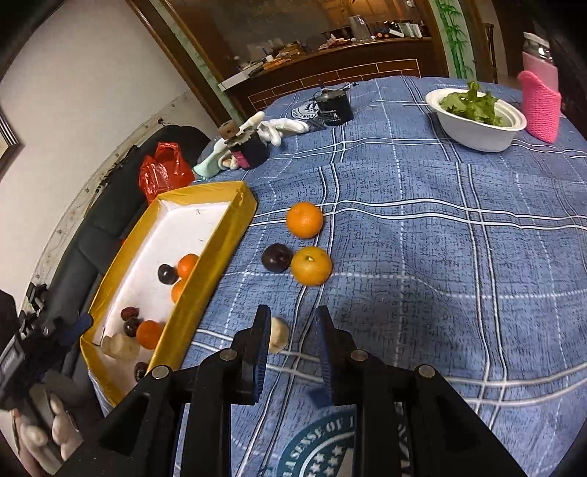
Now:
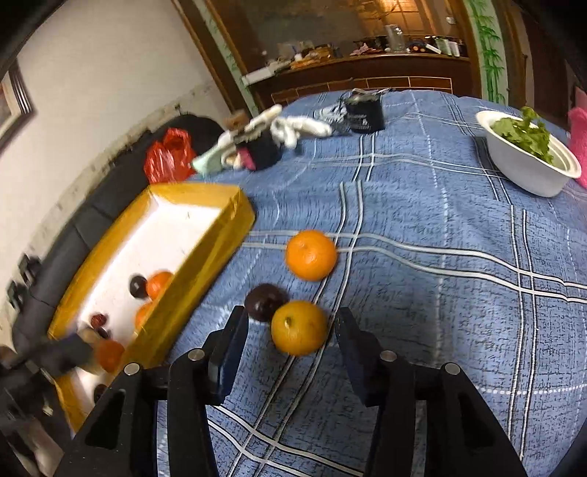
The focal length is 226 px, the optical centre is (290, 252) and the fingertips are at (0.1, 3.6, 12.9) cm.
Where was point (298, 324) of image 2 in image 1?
[311, 258]
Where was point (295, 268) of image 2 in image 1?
[295, 230]
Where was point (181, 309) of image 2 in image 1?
[209, 280]
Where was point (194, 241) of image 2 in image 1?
[212, 228]
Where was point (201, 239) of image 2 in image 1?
[218, 225]
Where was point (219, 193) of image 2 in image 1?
[226, 188]
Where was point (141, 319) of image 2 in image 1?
[178, 291]
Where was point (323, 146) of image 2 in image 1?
[303, 140]
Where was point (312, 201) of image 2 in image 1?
[299, 184]
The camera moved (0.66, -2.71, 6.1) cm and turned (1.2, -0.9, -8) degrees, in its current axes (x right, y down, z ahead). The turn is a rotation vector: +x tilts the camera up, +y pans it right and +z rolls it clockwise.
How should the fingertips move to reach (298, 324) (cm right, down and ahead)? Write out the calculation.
Same point in image 1: (311, 258)
Lens distortion: small
Corrected for the turn = (311, 258) rotated by (-1.2, 0.9, 8) degrees = (313, 266)
Shift in y = 266 - 324 = -58 px
Pixels from centre = 266 - 252 = 14 px
Depth = (focal length * move down - pixels from centre * move ahead) / shift = (226 * (-2.71) - 14 * 6.1) / (-58) = (-612.46 - 85.4) / (-58) = -697.86 / (-58) = 12.0 cm
Right of the camera = (x - centre x) * depth / focal length = (298 - 290) * 12.0 / 226 = 0.4 cm
Down from the camera = (y - centre y) * depth / focal length = (324 - 252) * 12.0 / 226 = 3.8 cm
Offset = (right, down, depth) - fingertips = (0.4, 3.8, 12.0) - (0.1, 3.6, 12.9) = (0.3, 0.2, -0.9) cm
Between the fingers? yes
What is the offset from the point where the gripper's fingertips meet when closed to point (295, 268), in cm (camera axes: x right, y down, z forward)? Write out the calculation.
Same point in image 1: (295, 230)
Lens distortion: small
Corrected for the turn = (295, 230) rotated by (-1.2, 0.9, 8) degrees = (301, 236)
Shift in y = 236 - 268 = -32 px
Pixels from centre = 236 - 252 = -16 px
Depth = (focal length * move down - pixels from centre * move ahead) / shift = (226 * (-2.71) - (-16) * 6.1) / (-32) = (-612.46 - (-97.6)) / (-32) = -514.86 / (-32) = 16.1 cm
Right of the camera = (x - centre x) * depth / focal length = (295 - 290) * 16.1 / 226 = 0.4 cm
Down from the camera = (y - centre y) * depth / focal length = (268 - 252) * 16.1 / 226 = 1.1 cm
Offset = (right, down, depth) - fingertips = (0.4, 1.1, 16.1) - (0.1, 3.6, 12.9) = (0.3, -2.5, 3.2) cm
Between the fingers? no
